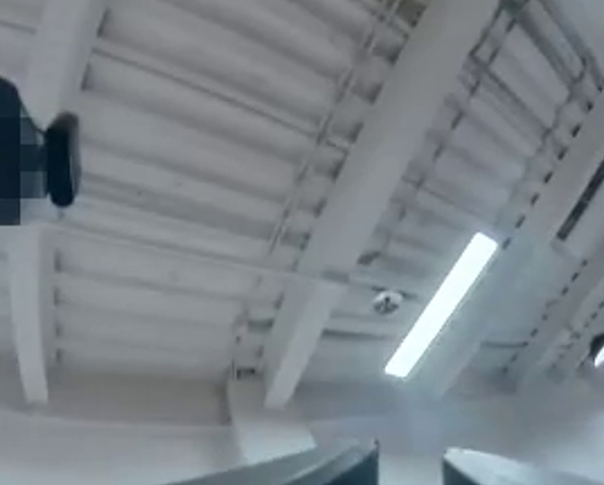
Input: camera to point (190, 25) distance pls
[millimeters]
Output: 1490 millimeters
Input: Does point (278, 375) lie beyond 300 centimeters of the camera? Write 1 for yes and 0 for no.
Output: 0
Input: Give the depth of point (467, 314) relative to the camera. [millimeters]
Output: 2993 millimeters
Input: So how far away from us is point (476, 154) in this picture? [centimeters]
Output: 217.5 centimeters
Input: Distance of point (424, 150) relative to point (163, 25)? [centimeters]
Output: 161.2 centimeters
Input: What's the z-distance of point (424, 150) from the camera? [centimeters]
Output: 206.1 centimeters
